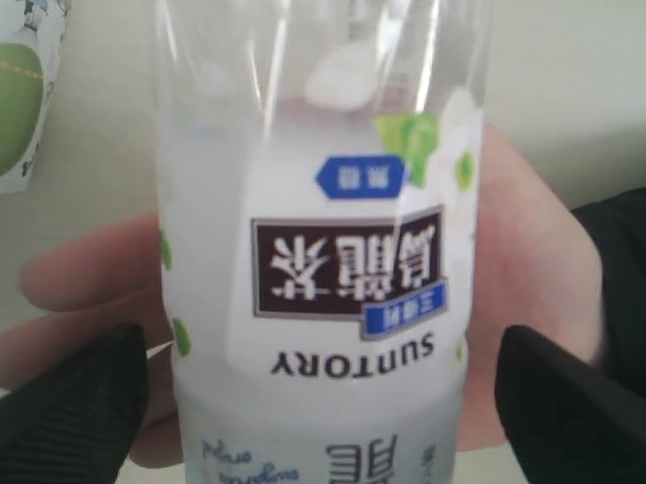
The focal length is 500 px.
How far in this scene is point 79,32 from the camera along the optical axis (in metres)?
0.205

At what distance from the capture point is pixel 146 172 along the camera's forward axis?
0.218 metres

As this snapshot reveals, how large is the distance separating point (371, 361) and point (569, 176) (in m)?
0.207

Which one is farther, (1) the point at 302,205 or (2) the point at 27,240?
(2) the point at 27,240

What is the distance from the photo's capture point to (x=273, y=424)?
0.086 metres

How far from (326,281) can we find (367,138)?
2.4 cm

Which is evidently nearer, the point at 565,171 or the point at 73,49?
the point at 73,49

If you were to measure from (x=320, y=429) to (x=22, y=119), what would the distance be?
0.151 meters

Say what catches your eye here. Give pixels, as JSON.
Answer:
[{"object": "palm", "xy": [530, 262]}]

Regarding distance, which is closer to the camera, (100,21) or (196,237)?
(196,237)

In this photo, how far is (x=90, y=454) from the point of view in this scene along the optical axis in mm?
94

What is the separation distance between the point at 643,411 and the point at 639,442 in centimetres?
1.1

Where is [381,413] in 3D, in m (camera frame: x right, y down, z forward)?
(0.010, 0.033, 0.087)

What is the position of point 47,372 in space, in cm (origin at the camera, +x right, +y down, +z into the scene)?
(-5.0, 2.7, 9.1)

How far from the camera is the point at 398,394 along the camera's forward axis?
8.7cm

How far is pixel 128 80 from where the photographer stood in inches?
8.29

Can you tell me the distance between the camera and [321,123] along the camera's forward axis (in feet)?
0.257

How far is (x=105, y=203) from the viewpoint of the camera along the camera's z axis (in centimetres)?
21.7
